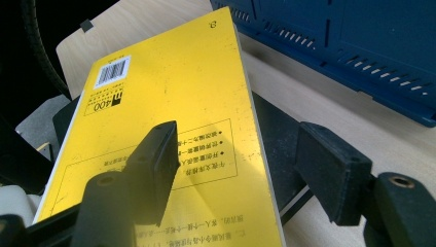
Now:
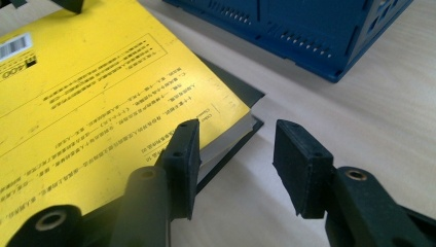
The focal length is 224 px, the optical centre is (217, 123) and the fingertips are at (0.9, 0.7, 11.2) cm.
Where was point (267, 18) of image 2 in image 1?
[338, 44]
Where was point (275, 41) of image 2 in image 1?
[345, 70]
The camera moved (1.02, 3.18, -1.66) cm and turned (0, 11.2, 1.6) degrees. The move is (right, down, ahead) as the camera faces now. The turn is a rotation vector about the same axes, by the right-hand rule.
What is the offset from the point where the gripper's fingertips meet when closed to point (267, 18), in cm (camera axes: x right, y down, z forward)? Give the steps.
In image 1: (338, 44)
Lens distortion: small
Corrected for the turn = (338, 44) rotated by (0, -11.2, -1.6) degrees = (284, 48)
Shift in y = 48 - 18 = 30 px
Pixels from centre = 48 - 123 = -75 px
Depth = (focal length * move down - pixels from centre * move ahead) / shift = (224 * 3.18 - (-75) * (-1.66)) / 30 = (712.32 - 124.5) / 30 = 587.82 / 30 = 19.6 cm
Right of the camera = (x - centre x) * depth / focal length = (267 - 217) * 19.6 / 224 = 4.4 cm
Down from the camera = (y - centre y) * depth / focal length = (18 - 123) * 19.6 / 224 = -9.2 cm
Offset = (right, down, depth) - fingertips = (4.4, -9.2, 19.6) - (0.9, 0.7, 11.2) = (3.5, -9.9, 8.4) cm
Is that point where the fingertips would close? no
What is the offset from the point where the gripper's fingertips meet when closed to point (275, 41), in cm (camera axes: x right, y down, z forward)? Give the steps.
In image 1: (345, 70)
Lens distortion: small
Corrected for the turn = (345, 70) rotated by (0, -11.2, -1.6) degrees = (291, 72)
Shift in y = 72 - 41 = 31 px
Pixels from centre = 72 - 123 = -51 px
Depth = (focal length * move down - pixels from centre * move ahead) / shift = (224 * 3.18 - (-51) * (-1.66)) / 31 = (712.32 - 84.66) / 31 = 627.66 / 31 = 20.2 cm
Right of the camera = (x - centre x) * depth / focal length = (275 - 217) * 20.2 / 224 = 5.2 cm
Down from the camera = (y - centre y) * depth / focal length = (41 - 123) * 20.2 / 224 = -7.4 cm
Offset = (right, down, depth) - fingertips = (5.2, -7.4, 20.2) - (0.9, 0.7, 11.2) = (4.3, -8.1, 9.0) cm
Is that point where the fingertips would close? no
